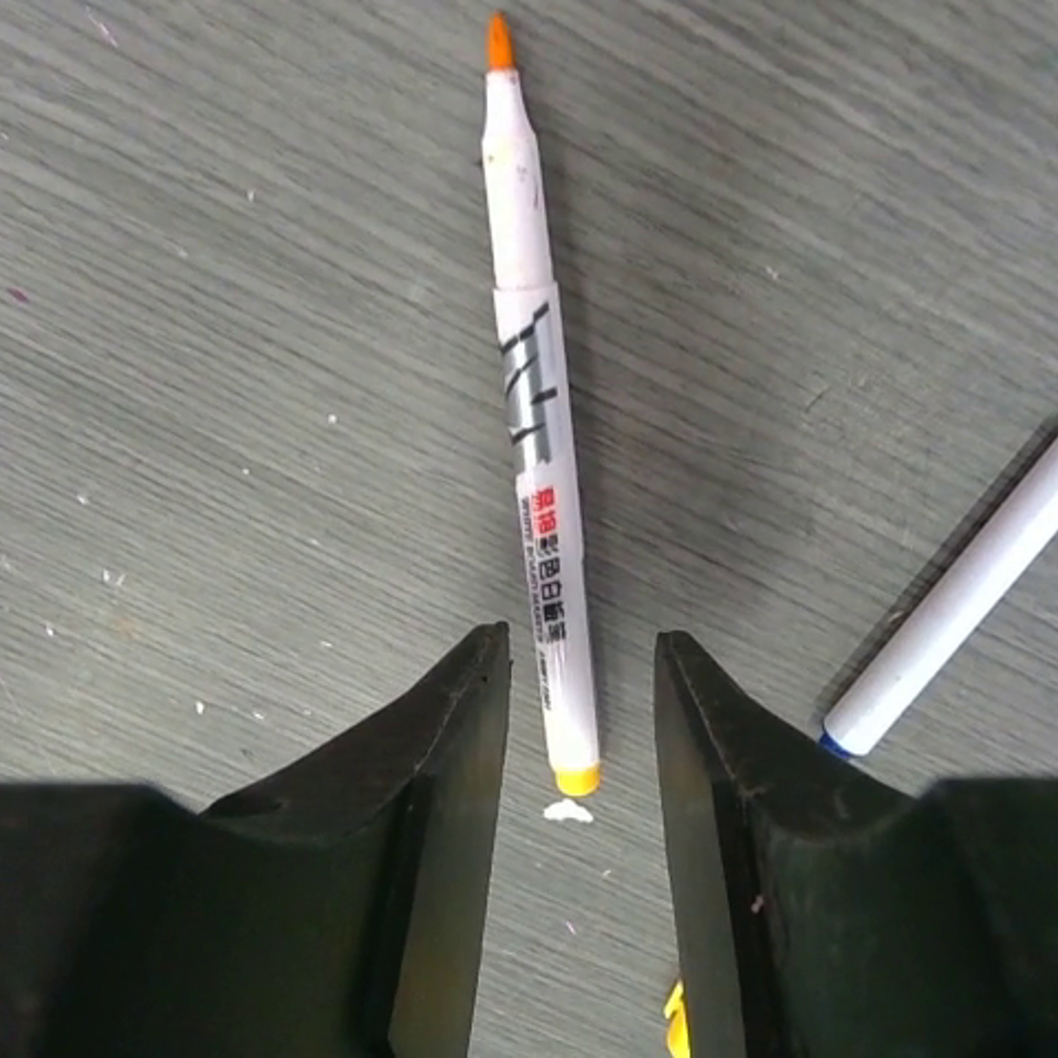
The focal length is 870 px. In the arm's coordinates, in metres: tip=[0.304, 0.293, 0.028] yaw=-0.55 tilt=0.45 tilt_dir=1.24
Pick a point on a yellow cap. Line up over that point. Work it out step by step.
Yellow cap: at (576, 783)
Going straight down, the gripper lands at: (583, 625)
Gap right in the picture ≈ -0.003 m
Gap up in the picture ≈ -0.038 m
Picture right, in the arm's axes = (cos(yaw), sin(yaw)) = (cos(-0.55), sin(-0.55)) = (0.853, -0.523)
Picture up, in the arm's axes = (-sin(yaw), cos(yaw)) = (0.523, 0.853)
Move = gap right × picture right + gap up × picture up = -0.003 × (0.853, -0.523) + (-0.038) × (0.523, 0.853) = (-0.022, -0.031) m
Goal = tip + move = (0.304, 0.293) + (-0.022, -0.031) = (0.282, 0.262) m
Distance to move = √((-0.022)² + (-0.031)²) = 0.038 m
Lined up already (within 0.02 m)? 0.038 ≥ 0.02, so no
